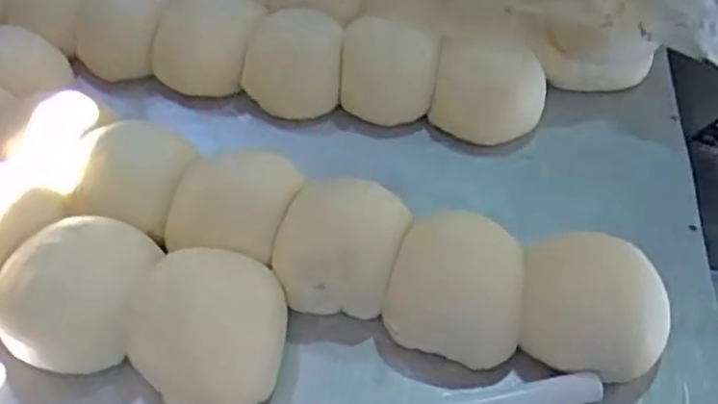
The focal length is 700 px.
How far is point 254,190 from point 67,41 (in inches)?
13.38

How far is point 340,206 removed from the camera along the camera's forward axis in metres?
0.568

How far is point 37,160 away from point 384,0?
379mm

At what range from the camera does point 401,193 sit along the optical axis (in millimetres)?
708

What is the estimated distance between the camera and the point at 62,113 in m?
0.632

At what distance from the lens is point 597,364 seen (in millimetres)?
526

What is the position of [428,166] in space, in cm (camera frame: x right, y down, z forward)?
(6.9, -3.5, 69.8)

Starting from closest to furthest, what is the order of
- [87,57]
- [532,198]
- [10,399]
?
[10,399] → [532,198] → [87,57]

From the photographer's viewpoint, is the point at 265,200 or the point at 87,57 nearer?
the point at 265,200

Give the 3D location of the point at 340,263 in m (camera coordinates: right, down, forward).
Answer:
(-0.015, 0.048, 0.553)

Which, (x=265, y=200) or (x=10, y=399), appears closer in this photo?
(x=10, y=399)

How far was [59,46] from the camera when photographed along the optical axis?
2.540 feet

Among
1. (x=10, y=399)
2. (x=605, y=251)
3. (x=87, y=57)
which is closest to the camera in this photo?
(x=10, y=399)

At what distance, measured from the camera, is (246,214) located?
587 millimetres

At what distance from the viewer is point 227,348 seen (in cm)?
51.0

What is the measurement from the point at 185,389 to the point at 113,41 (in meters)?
0.428

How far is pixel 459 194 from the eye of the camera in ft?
2.294

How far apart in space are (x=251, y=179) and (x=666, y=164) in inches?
16.32

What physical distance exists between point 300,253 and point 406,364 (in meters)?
0.117

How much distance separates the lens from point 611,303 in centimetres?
53.2

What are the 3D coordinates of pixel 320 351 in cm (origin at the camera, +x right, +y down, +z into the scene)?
(-3.0, 11.5, 53.7)

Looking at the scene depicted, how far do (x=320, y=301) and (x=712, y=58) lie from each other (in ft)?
1.605

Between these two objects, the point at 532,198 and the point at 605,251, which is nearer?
the point at 605,251
